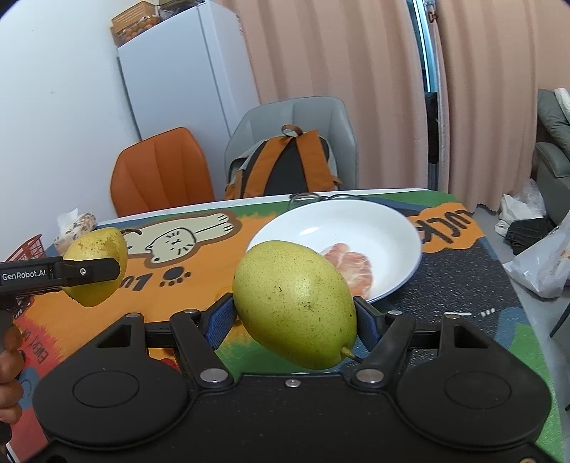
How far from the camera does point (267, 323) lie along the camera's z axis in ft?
0.353

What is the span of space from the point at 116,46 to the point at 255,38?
0.779 meters

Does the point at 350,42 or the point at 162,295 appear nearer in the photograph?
the point at 162,295

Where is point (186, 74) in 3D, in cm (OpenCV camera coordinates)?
(-46.4, -70.2, 93.7)

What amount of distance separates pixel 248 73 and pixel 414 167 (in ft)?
3.620

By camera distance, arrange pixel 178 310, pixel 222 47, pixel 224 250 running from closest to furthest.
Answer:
pixel 178 310
pixel 224 250
pixel 222 47

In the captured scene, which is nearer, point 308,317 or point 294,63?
point 308,317

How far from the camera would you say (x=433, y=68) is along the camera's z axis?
45.21 inches

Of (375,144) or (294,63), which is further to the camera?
(375,144)

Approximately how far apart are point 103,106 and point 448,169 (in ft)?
6.245

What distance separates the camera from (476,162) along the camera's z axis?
4.342 feet

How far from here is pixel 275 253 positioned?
12.3 centimetres

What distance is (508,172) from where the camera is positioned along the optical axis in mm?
1314

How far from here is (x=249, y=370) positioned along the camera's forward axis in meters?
0.224

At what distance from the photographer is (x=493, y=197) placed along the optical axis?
4.712ft

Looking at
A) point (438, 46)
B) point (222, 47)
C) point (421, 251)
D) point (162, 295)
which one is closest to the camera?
point (421, 251)

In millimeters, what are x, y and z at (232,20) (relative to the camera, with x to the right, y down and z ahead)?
(-308, -1096, 1000)

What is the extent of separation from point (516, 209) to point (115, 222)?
208.7 cm

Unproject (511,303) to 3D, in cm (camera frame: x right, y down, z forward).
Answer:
(23.7, 7.5, 20.8)

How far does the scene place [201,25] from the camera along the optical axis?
80.7 cm

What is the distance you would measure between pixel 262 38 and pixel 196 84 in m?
0.579

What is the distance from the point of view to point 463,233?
32.4cm

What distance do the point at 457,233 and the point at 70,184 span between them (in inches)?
48.09
